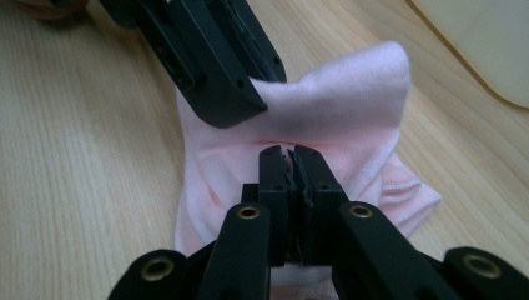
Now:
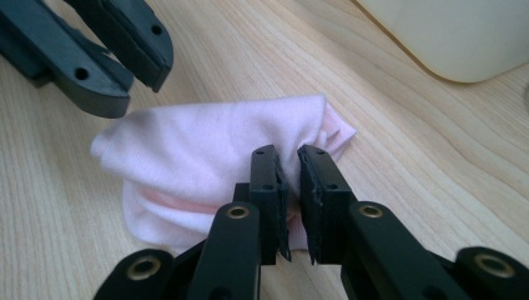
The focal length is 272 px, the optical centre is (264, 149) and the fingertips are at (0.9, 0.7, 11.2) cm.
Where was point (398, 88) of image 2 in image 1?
[459, 107]
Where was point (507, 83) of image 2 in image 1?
out of view
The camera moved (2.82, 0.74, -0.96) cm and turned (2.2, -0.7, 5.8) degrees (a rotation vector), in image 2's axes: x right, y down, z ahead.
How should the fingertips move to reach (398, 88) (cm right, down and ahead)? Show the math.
Match in image 1: (459, 107)
Lens distortion: small
Corrected for the turn = (459, 107) rotated by (-2.2, 0.7, -5.8) degrees = (458, 98)
Disparity in x = 458 - 398 = 60 px
Pixels from centre = 458 - 264 = 194 px
Depth = (focal length * move right - pixels from centre * move ahead) / disparity = (272 * 2.82 - 194 * (-0.96)) / 60 = (767.04 - (-186.24)) / 60 = 953.28 / 60 = 15.9 cm
Right of the camera = (x - centre x) * depth / focal length = (398 - 264) * 15.9 / 272 = 7.8 cm
Down from the camera = (y - centre y) * depth / focal length = (88 - 149) * 15.9 / 272 = -3.6 cm
Offset = (right, down, depth) - fingertips = (7.8, -3.6, 15.9) - (0.9, 0.7, 11.2) = (6.9, -4.3, 4.7) cm
If I closed now, would that point be between the fingertips? no
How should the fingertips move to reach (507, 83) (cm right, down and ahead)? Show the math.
Match in image 1: out of view, so can't triangulate
Depth by eye ≈ 16.1 cm
Right of the camera = (x - centre x) * depth / focal length = (507 - 264) * 16.1 / 272 = 14.4 cm
Down from the camera = (y - centre y) * depth / focal length = (83 - 149) * 16.1 / 272 = -3.9 cm
Offset = (right, down, depth) - fingertips = (14.4, -3.9, 16.1) - (0.9, 0.7, 11.2) = (13.5, -4.6, 4.9) cm
If I closed now, would that point be between the fingertips? no
